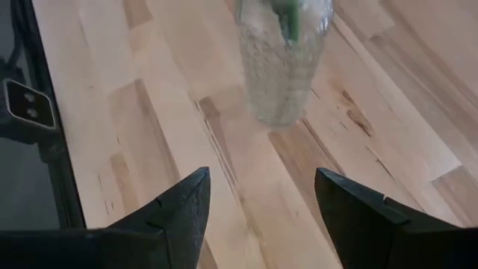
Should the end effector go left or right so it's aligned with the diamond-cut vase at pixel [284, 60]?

Right

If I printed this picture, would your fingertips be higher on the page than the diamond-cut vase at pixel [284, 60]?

No

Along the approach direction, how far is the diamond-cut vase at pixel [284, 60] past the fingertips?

Roughly 4.2 cm

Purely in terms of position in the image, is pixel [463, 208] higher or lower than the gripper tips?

Lower

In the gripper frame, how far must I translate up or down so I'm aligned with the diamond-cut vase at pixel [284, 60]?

Up 4.8 cm

